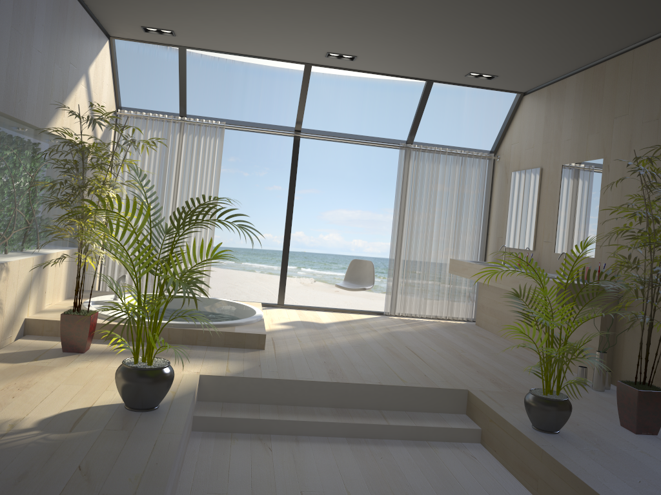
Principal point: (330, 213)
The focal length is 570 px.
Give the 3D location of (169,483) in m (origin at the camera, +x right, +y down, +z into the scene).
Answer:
(-0.65, 1.09, 2.30)

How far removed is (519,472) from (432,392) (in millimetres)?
860

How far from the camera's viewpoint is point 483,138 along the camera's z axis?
1684 cm

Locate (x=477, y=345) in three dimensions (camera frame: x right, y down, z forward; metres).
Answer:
(1.45, 1.30, 5.64)

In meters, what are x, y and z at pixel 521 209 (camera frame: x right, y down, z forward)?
(2.10, -0.04, 6.28)

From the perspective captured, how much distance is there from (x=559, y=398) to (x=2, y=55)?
388cm

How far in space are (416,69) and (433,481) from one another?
417 centimetres

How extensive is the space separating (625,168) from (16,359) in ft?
15.4

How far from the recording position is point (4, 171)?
12.5 feet

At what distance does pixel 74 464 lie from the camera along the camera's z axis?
2294 mm

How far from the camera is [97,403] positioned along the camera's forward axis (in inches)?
118

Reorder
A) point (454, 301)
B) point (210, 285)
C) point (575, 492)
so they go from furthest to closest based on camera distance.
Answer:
1. point (210, 285)
2. point (454, 301)
3. point (575, 492)

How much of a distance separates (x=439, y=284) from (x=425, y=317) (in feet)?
1.48

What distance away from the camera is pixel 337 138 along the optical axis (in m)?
6.75

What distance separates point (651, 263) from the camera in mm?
3411

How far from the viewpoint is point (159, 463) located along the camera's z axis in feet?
7.79

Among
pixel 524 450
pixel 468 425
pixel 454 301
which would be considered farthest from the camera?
pixel 454 301

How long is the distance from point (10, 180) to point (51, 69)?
981 millimetres

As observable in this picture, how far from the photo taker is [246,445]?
3310mm

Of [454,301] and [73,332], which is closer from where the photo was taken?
[73,332]

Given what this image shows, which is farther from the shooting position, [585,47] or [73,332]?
[585,47]

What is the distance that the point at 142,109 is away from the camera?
6.58 m

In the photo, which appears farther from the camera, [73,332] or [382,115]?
[382,115]
